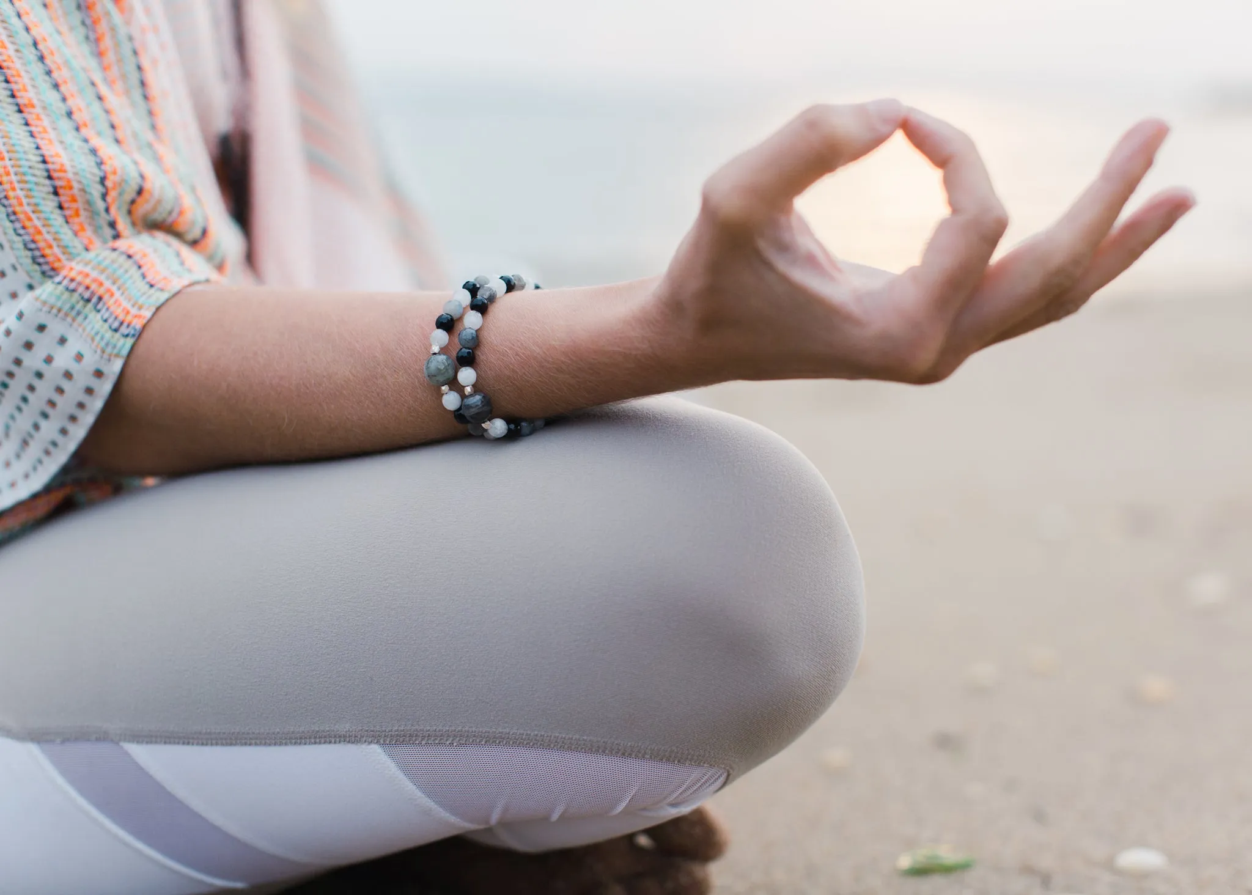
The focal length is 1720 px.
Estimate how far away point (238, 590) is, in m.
0.614
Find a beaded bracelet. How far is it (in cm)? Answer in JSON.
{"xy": [466, 354], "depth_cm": 58.0}
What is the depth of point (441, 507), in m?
0.601
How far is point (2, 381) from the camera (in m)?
0.633
